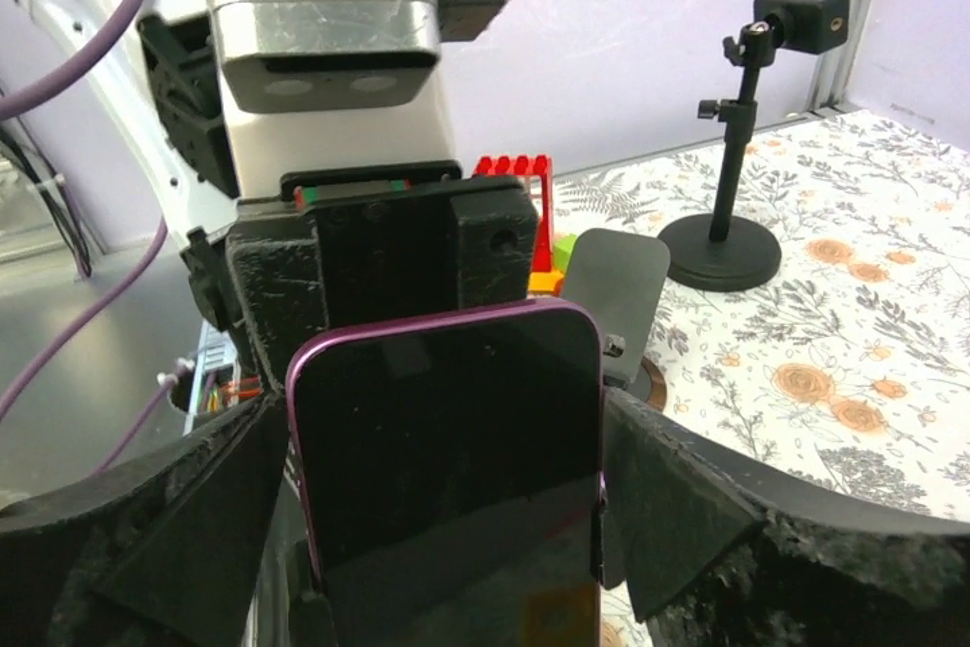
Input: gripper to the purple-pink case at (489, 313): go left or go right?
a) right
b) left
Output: a
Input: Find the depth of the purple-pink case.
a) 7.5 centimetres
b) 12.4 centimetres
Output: b
